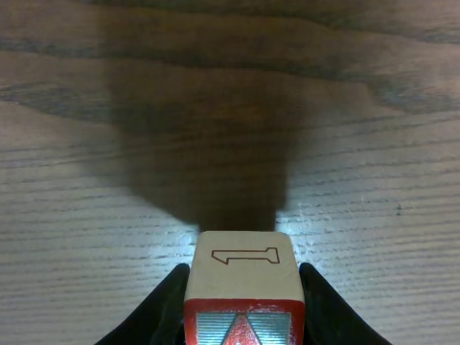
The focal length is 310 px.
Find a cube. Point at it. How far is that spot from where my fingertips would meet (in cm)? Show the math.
Where the fingertips would meet: at (235, 283), depth ≈ 9.5 cm
Cube: at (243, 307), depth ≈ 7.2 cm
Forward = object depth - fingertip depth = 7.2 - 9.5 = -2.3 cm
Right of the fingertips ≈ 0.2 cm
Down from the fingertips ≈ -0.3 cm
Total distance = sqrt(forward^2 + right^2 + down^2) = sqrt((-2.3)^2 + 0.2^2 + (-0.3)^2) = 2.3 cm
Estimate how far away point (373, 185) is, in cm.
11.0
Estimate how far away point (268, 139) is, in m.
0.101
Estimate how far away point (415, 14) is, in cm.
9.0
